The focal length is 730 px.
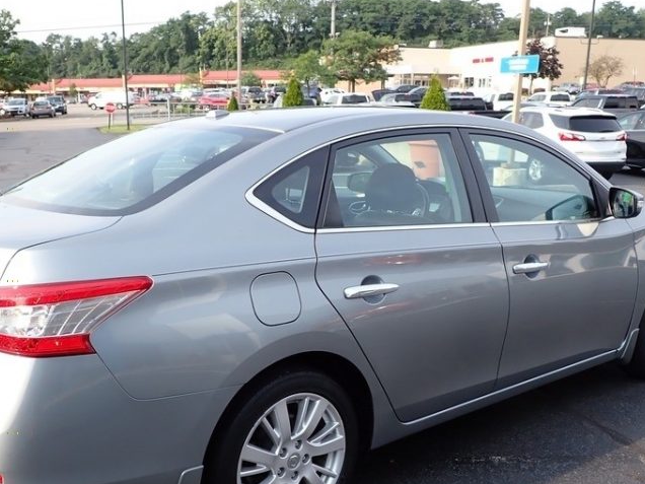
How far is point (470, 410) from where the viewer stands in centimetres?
357

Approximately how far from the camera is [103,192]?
3046mm

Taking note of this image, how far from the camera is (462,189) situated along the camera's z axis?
3566 millimetres

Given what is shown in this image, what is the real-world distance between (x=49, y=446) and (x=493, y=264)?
2.13m

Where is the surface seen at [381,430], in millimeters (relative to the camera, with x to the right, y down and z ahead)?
(260, 825, 3174)

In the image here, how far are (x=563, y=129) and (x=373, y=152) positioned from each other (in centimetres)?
1405

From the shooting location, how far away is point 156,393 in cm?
239

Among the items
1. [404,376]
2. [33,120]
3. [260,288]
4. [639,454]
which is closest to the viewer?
[260,288]

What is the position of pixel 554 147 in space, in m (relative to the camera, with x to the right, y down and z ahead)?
(1.27, -0.51, 4.12)

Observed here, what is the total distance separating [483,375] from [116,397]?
187 cm

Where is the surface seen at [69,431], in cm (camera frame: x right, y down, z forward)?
(-81, 60, 227)

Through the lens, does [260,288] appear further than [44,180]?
No

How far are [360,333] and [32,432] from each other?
129 centimetres

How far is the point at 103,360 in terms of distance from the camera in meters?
2.29

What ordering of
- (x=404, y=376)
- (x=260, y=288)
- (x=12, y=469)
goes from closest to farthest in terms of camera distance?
(x=12, y=469) → (x=260, y=288) → (x=404, y=376)

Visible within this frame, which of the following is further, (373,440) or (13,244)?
(373,440)

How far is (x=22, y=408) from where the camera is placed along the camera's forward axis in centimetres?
223

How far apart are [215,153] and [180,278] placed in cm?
77

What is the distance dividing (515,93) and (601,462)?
48.1 ft

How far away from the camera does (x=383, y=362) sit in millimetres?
3048

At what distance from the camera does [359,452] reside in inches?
128

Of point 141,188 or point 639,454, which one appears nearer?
point 141,188

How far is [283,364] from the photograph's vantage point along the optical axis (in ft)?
9.01
